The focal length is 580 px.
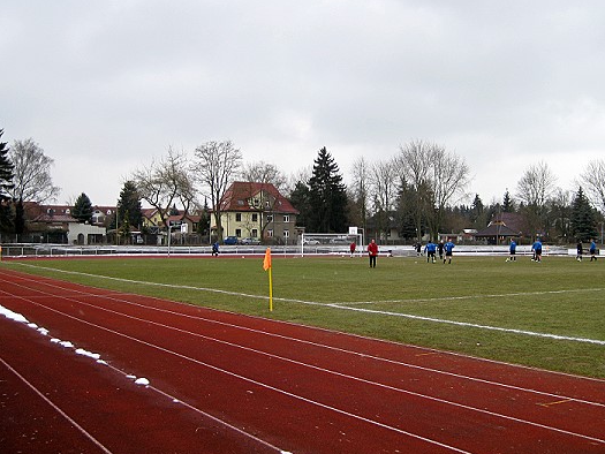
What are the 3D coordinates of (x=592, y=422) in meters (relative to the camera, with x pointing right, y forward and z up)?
(3.16, 6.32, -2.13)

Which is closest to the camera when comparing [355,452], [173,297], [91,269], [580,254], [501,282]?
[355,452]

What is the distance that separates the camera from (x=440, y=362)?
30.9ft

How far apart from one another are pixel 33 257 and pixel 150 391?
170 feet

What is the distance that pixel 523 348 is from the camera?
34.2 feet

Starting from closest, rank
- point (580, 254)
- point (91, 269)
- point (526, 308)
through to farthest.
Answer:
point (526, 308) → point (91, 269) → point (580, 254)

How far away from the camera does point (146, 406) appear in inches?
273

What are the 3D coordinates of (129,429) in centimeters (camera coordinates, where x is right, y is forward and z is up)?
(-181, 610, -212)

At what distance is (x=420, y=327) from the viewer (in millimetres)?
12825

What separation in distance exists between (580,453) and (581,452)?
4cm

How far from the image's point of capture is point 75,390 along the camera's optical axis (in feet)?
25.0

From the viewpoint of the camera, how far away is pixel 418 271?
3500 cm

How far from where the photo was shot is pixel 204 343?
1100 centimetres

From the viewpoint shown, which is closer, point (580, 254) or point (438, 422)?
point (438, 422)

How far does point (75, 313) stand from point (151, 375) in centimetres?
789

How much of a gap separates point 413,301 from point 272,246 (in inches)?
2440

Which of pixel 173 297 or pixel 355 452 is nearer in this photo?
pixel 355 452

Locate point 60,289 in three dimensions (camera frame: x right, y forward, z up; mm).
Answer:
(-9423, 22744, -2452)

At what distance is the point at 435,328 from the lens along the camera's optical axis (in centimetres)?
1266

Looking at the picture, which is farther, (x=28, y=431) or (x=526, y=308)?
(x=526, y=308)

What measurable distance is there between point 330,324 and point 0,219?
6894 centimetres

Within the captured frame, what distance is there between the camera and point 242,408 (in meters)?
6.82

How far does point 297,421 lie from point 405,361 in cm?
360
